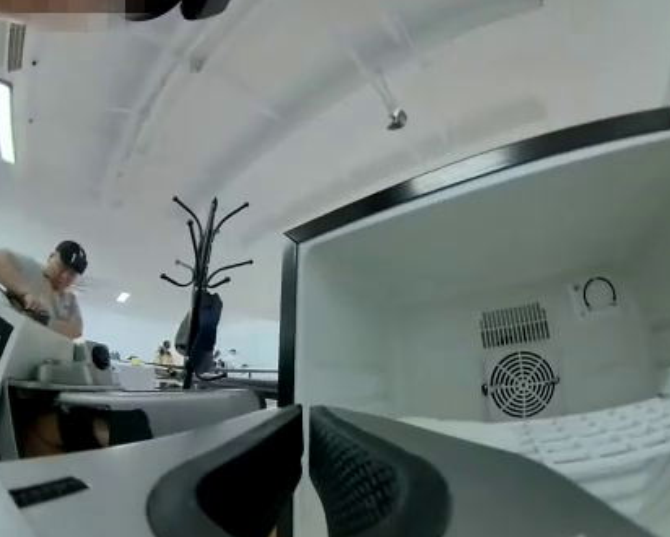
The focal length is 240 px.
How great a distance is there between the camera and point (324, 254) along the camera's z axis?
26.8 cm

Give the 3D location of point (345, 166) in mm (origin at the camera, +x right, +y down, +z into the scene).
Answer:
(184, -1576, 3699)

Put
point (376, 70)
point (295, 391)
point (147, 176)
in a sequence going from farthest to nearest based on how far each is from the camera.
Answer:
point (147, 176), point (376, 70), point (295, 391)

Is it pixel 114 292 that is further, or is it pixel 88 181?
pixel 114 292

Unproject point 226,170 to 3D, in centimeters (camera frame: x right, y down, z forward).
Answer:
(-166.3, -157.7, 350.5)

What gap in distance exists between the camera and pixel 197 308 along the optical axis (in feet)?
2.952

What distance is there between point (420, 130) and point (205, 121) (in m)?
2.920

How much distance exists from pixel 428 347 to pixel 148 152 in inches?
169.71

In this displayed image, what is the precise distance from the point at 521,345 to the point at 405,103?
3427 millimetres

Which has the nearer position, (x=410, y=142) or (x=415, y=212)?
(x=415, y=212)

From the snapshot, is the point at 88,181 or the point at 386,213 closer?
the point at 386,213

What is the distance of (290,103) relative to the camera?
9.026 ft

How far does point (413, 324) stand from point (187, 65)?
3410 mm

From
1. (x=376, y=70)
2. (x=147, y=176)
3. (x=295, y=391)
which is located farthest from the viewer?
(x=147, y=176)

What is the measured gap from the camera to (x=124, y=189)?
3.340 m

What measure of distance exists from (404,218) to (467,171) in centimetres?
7.0

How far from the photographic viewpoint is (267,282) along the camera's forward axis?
4604 millimetres

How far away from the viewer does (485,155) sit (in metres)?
0.188

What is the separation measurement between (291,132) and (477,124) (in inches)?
102.17

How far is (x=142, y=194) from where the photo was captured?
11.578 ft

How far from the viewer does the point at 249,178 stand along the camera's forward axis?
3721 mm

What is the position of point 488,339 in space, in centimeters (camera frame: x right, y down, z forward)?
(21.2, 9.3, 30.5)

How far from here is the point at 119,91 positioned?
6.613ft
